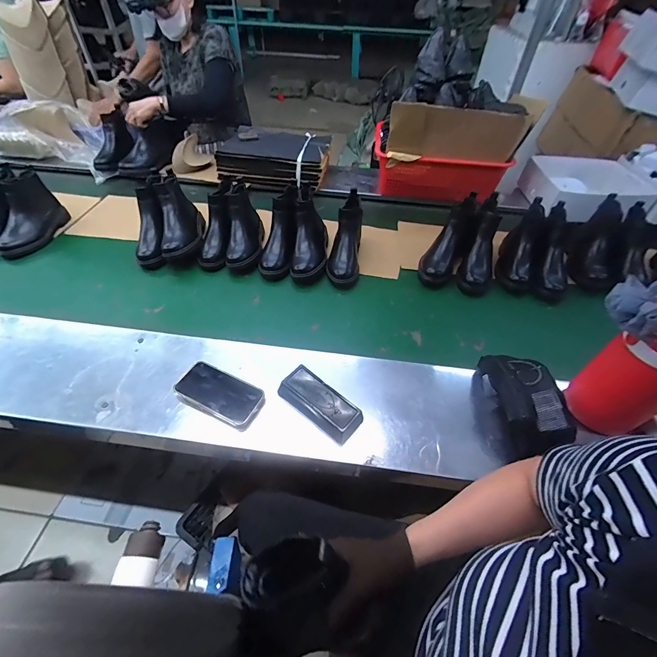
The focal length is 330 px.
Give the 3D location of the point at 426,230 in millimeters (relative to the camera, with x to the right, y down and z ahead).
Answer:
(306, -304, 1039)

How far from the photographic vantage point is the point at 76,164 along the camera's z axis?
1305 millimetres

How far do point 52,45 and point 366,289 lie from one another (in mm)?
1639

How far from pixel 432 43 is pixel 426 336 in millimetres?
914

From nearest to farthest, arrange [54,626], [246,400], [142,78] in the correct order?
[54,626], [246,400], [142,78]

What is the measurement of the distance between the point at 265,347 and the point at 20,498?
1227mm

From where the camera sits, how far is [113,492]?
1212 mm

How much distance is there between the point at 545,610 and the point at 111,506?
4.574ft

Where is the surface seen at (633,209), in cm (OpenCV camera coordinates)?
(83.5, -32.6, 91.4)

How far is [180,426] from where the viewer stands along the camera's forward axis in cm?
60.2

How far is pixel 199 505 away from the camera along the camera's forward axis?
0.977m

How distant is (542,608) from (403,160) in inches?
41.90

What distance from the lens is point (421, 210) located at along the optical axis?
1.113 metres

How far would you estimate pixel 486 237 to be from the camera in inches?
34.30

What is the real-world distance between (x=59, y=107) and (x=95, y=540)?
5.324 ft

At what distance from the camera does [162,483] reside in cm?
126.4

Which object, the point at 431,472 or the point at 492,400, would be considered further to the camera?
the point at 492,400

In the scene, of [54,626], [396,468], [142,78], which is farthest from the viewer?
[142,78]

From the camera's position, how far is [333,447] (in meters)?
0.581

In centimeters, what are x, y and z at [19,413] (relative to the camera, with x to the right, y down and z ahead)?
(-57.0, 15.7, 61.6)

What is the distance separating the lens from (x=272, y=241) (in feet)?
3.023

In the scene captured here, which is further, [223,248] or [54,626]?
[223,248]

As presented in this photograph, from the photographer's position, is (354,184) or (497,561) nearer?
(497,561)
